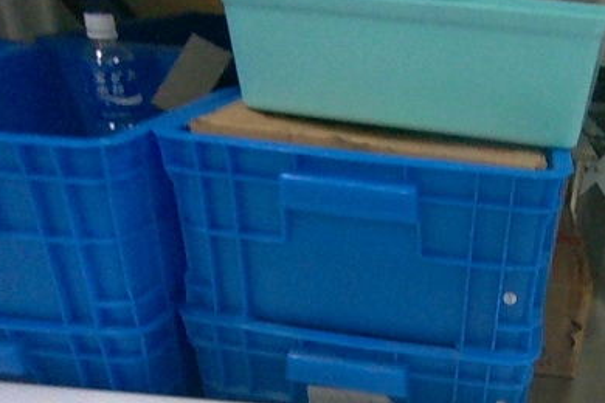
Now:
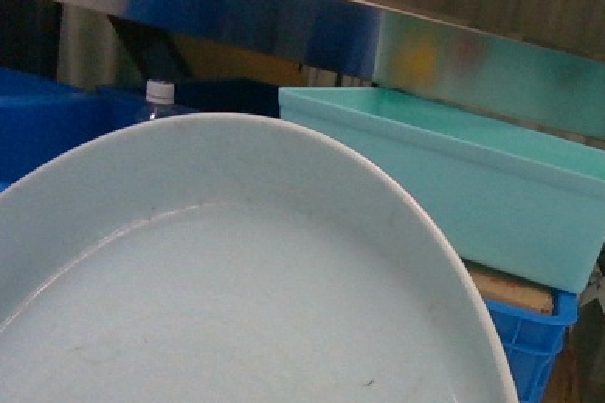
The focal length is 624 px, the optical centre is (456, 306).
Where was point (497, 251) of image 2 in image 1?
[481, 118]
